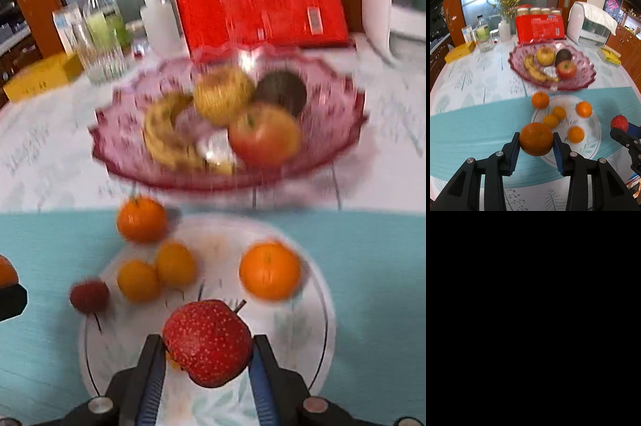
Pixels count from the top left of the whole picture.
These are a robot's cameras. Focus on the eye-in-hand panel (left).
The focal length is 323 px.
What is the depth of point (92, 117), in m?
0.447
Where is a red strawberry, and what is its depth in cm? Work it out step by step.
Location: (207, 342)
Edges: (177, 309), (238, 375)
Apparent span = √((238 − 177)² + (375 − 309)²) = 90 px
Physical span ≈ 3.2 cm
Depth = focal length × physical span ÷ apparent span = 323 × 3.2 ÷ 90 = 11.5 cm
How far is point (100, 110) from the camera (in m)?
0.311
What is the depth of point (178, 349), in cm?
10.8
